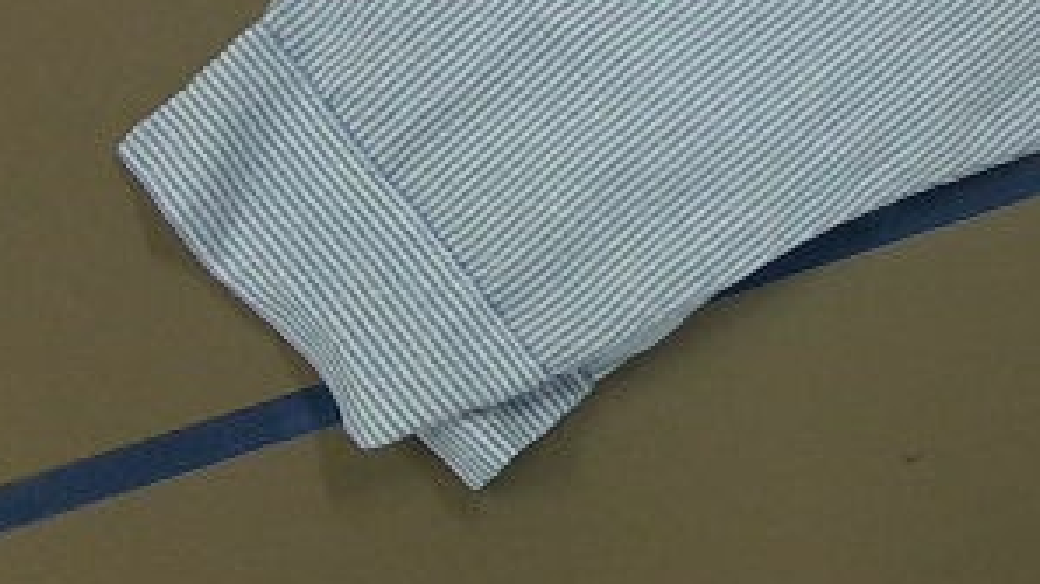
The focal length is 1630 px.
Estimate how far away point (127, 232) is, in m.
0.37
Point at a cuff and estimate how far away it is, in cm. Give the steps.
Position in the image: (246, 162)
Endpoints: (187, 88), (456, 415)
Size in pixels = √((456 - 187)² + (415 - 88)²) = 423 px
Real size ≈ 9.7 cm
Distance from the camera = focal length · real size / size in pixels = 1630 · 9.7 / 423 = 37.4 cm
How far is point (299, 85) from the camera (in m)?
0.38
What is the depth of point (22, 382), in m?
0.36
